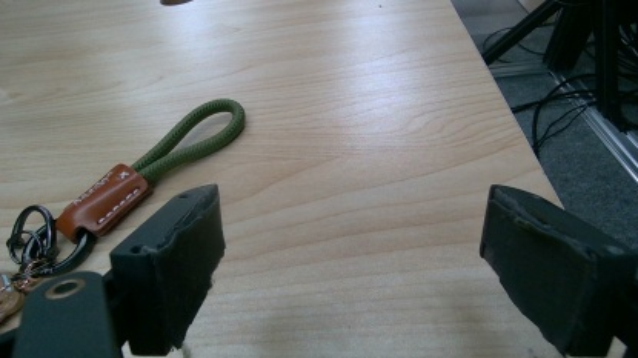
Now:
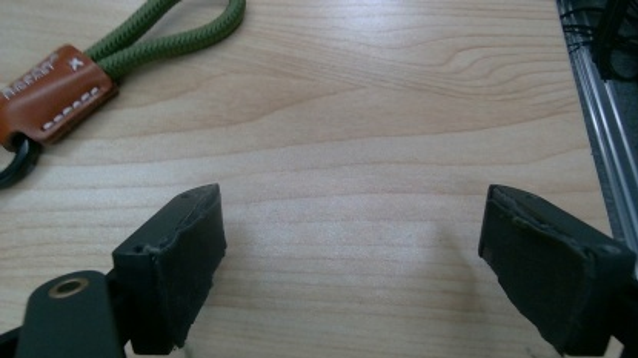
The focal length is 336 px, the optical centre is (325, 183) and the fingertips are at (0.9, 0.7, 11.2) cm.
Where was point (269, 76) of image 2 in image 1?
[264, 162]
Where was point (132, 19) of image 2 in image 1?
[164, 139]
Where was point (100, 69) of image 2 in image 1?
[141, 176]
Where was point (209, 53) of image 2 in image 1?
[220, 153]
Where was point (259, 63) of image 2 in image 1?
[256, 154]
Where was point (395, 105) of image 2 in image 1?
[368, 165]
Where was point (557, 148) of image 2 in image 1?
[510, 173]
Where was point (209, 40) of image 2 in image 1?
[219, 145]
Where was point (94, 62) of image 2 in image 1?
[136, 172]
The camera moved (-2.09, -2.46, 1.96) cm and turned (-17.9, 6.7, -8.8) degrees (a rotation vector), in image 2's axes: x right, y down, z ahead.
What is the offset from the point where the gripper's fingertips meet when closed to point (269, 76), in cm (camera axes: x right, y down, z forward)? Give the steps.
Match in image 1: (264, 162)
Lens distortion: small
Without the rotation = (264, 162) rotated by (17.9, -6.7, 8.8) degrees = (229, 35)
Shift in y = 35 - 76 = -41 px
Pixels from centre = 35 - 183 = -148 px
Depth = (focal length * move down - pixels from centre * move ahead) / shift = (336 * (-2.46) - (-148) * 1.96) / (-41) = (-826.56 - (-290.08)) / (-41) = -536.48 / (-41) = 13.1 cm
Right of the camera = (x - centre x) * depth / focal length = (269 - 325) * 13.1 / 336 = -2.2 cm
Down from the camera = (y - centre y) * depth / focal length = (76 - 183) * 13.1 / 336 = -4.2 cm
From the fingertips = (right, down, depth) - fingertips = (-2.2, -4.2, 13.1) - (0.9, 0.7, 11.2) = (-3.1, -4.9, 1.9) cm
Between the fingers? no
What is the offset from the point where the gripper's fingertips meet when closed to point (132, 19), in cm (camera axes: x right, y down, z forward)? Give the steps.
Match in image 1: (164, 139)
Lens distortion: small
Without the rotation = (164, 139) rotated by (17.9, -6.7, 8.8) degrees = (109, -17)
Shift in y = -17 - 19 = -36 px
Pixels from centre = -17 - 183 = -200 px
Depth = (focal length * move down - pixels from centre * move ahead) / shift = (336 * (-2.46) - (-200) * 1.96) / (-36) = (-826.56 - (-392)) / (-36) = -434.56 / (-36) = 12.1 cm
Right of the camera = (x - centre x) * depth / focal length = (132 - 325) * 12.1 / 336 = -7.0 cm
Down from the camera = (y - centre y) * depth / focal length = (19 - 183) * 12.1 / 336 = -5.9 cm
From the fingertips = (right, down, depth) - fingertips = (-7.0, -5.9, 12.1) - (0.9, 0.7, 11.2) = (-7.9, -6.6, 0.9) cm
Between the fingers? no
